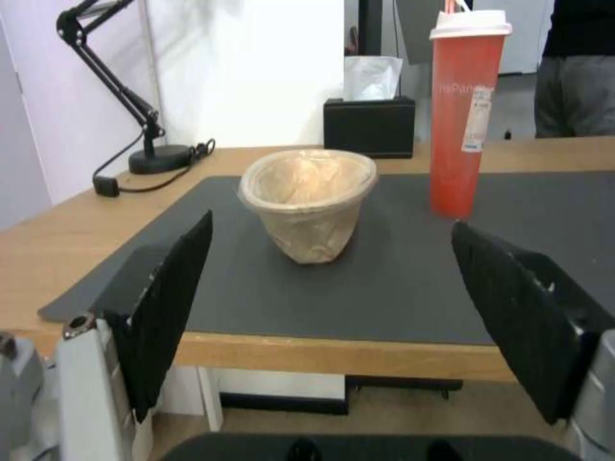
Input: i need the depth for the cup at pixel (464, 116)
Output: 371mm.
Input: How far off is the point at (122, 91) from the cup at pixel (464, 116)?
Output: 692mm.
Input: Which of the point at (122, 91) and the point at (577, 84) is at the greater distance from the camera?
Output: The point at (577, 84).
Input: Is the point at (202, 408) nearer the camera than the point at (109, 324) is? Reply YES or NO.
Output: NO.
